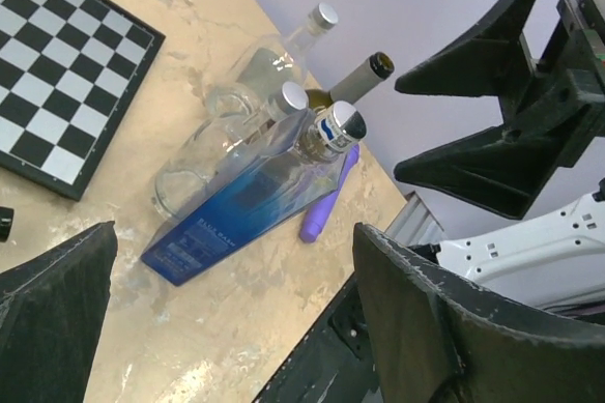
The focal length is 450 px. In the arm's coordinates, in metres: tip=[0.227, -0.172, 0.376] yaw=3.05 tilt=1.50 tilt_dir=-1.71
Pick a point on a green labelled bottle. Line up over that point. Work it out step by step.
Green labelled bottle: at (371, 74)
Spot straight below the gripper: (26, 391)
Offset right in the image ≈ 0.201 m
Offset up in the image ≈ 0.270 m
Image right, in the arm's axes = (cos(yaw), sin(yaw)) = (cos(3.05), sin(3.05)) = (-0.996, 0.091)
Image up, in the arm's axes = (-sin(yaw), cos(yaw)) = (-0.091, -0.996)
Move = offset right × image right + offset up × image up = 0.201 × (-0.996, 0.091) + 0.270 × (-0.091, -0.996) = (-0.225, -0.251) m
New position = tip + move = (0.227, -0.172) + (-0.225, -0.251) = (0.002, -0.423) m
Length of the move = √((-0.225)² + (-0.251)²) = 0.337 m
Lined up before the move (within 0.02 m)? 0.337 ≥ 0.02, so no
